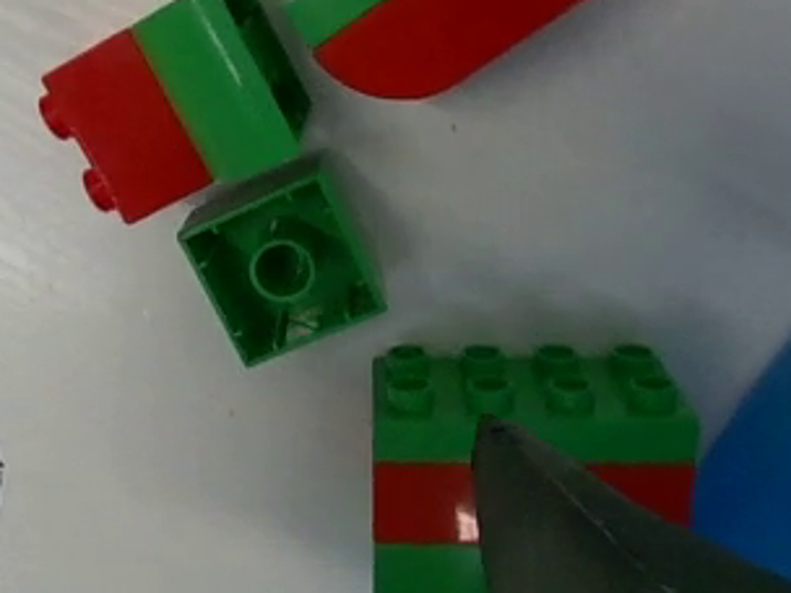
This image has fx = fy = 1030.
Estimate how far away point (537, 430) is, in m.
0.203
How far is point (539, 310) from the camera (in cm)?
22.3
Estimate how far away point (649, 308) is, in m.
0.221
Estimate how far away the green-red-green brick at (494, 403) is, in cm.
20.4
